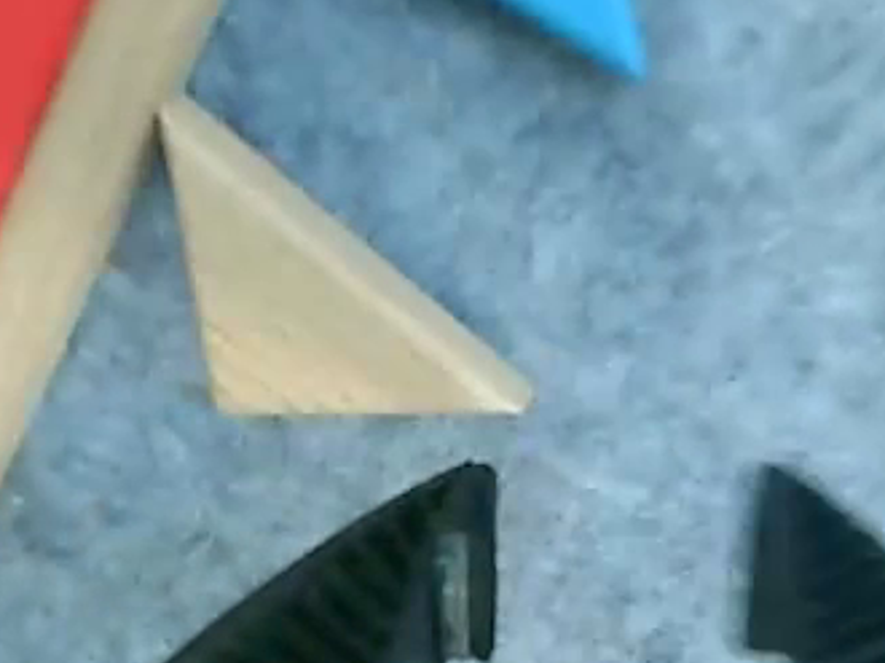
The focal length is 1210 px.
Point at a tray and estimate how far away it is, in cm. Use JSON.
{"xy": [151, 33], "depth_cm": 11.6}
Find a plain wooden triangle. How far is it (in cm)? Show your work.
Position in the image: (312, 304)
Opposite edges: (218, 407), (360, 239)
Size in the image = sqrt((360 - 218)**2 + (407 - 239)**2) = 220 px
True size ~ 2.4 cm
Distance = focal length * true size / size in the image = 1210 * 2.4 / 220 = 13.2 cm
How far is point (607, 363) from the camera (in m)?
0.139
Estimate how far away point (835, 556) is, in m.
0.108
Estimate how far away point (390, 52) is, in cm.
12.5
